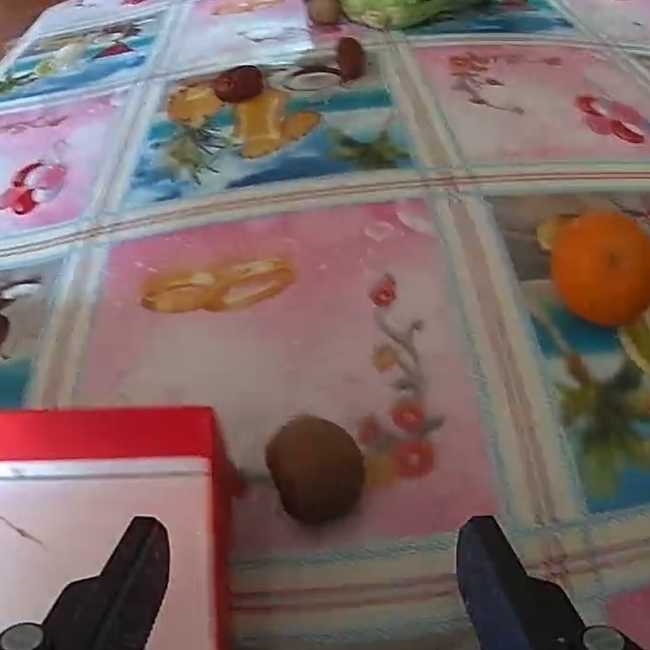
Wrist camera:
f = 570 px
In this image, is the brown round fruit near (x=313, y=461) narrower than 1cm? No.
